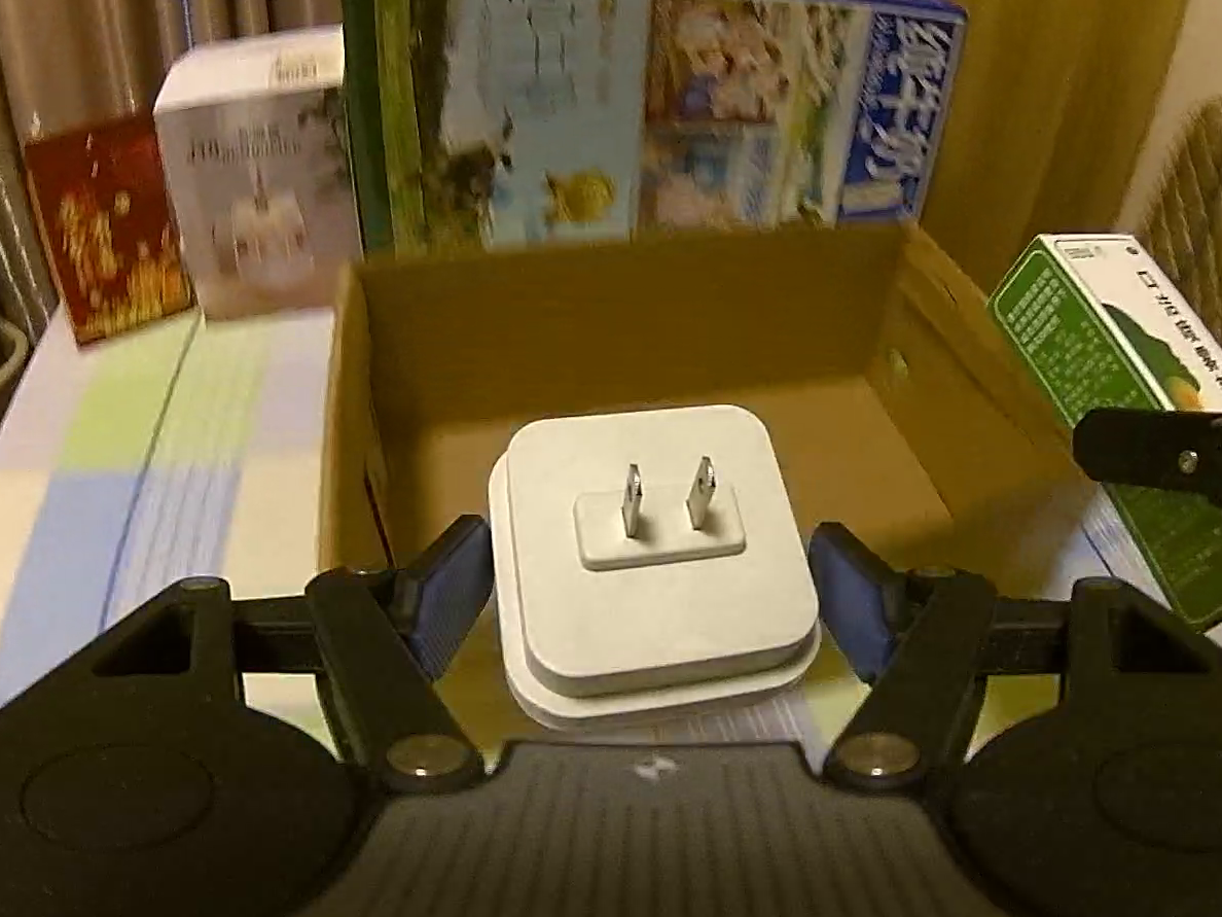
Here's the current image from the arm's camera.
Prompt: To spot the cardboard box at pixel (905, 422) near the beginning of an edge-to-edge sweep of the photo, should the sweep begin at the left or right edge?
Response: right

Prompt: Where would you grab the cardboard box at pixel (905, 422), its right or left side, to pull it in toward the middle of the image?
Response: left

